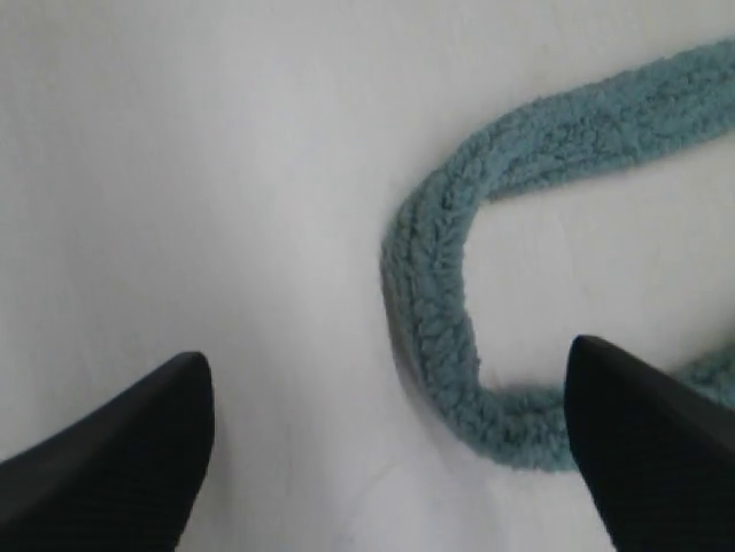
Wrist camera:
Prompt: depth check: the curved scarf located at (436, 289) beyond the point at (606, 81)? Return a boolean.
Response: False

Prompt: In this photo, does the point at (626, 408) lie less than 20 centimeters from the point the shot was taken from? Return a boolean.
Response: True

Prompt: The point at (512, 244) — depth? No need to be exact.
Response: I'd estimate 20 centimeters.

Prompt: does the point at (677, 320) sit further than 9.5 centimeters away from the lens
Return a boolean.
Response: True

